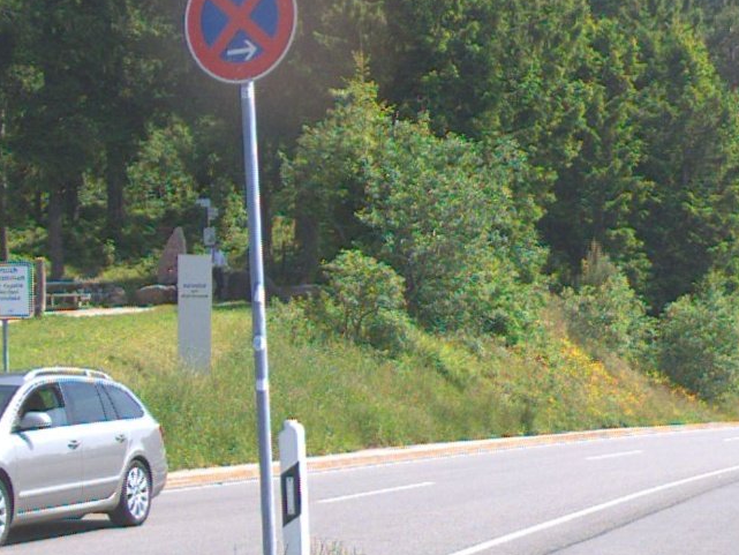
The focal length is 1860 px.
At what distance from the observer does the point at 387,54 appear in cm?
6072

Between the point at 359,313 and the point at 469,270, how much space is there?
749 centimetres

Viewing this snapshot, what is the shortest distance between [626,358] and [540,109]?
9.71 meters

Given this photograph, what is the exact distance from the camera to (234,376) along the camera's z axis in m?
38.4

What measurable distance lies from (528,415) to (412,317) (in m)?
4.11

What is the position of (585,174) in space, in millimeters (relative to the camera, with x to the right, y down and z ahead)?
(8916, -4050, 76987)

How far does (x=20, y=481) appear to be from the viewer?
1637cm

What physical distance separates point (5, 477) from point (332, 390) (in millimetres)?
25028

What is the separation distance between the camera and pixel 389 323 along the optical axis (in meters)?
47.0

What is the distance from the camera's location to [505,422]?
48.4 meters

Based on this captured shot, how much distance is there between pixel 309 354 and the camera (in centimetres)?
4358

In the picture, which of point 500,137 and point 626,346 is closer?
point 500,137

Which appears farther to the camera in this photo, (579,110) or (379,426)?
(579,110)

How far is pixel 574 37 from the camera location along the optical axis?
71.3 m

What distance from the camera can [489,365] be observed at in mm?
53689

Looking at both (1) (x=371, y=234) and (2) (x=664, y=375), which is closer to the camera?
(1) (x=371, y=234)

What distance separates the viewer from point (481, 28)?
63.2 metres

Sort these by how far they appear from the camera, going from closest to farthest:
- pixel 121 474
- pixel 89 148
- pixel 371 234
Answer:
pixel 121 474 → pixel 371 234 → pixel 89 148

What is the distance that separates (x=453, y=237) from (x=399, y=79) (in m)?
10.5

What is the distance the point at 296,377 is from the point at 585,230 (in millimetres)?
39048

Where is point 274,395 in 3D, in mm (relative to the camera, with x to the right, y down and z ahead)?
(-1827, 2176, 36563)

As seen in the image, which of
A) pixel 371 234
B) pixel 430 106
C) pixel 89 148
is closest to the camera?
pixel 371 234

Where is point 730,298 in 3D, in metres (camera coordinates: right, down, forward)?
(14.81, 0.80, 75.69)
